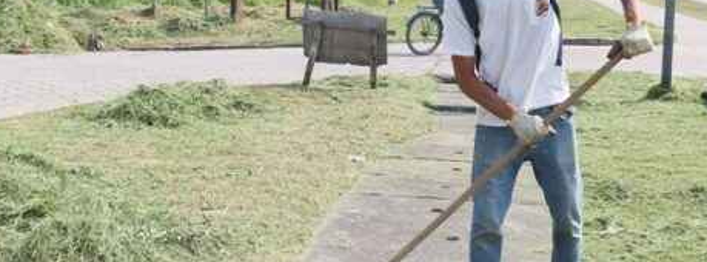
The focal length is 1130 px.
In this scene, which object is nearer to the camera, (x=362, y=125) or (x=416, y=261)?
(x=416, y=261)

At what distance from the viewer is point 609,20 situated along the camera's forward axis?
23.7 metres

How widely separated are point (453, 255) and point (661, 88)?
21.6ft

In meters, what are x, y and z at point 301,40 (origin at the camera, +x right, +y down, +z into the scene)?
(-0.91, -1.57, 19.55)

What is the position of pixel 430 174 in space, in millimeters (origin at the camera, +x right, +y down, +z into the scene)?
(498, 285, 7437)

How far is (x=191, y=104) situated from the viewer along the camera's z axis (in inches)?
378

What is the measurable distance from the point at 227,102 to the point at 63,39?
8952 mm

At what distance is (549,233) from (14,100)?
7295 millimetres

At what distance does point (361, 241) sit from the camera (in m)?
5.66

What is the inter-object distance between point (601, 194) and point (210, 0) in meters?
23.3

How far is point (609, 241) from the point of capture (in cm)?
567

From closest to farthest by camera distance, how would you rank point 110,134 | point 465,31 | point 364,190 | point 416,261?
point 465,31
point 416,261
point 364,190
point 110,134

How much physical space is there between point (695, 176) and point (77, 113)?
5.26 metres

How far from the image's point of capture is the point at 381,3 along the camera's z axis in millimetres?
31455

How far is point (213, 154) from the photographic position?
777 cm

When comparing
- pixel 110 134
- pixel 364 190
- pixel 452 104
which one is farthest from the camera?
pixel 452 104

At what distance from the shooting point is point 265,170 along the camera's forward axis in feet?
23.8

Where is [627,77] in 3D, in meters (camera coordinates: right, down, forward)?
(3.05, -0.60, 12.94)

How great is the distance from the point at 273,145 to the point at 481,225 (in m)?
4.13

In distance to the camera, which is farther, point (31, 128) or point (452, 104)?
point (452, 104)

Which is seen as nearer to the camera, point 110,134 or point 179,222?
point 179,222

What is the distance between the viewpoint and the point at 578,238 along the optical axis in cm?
446

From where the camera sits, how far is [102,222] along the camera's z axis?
5.02 metres
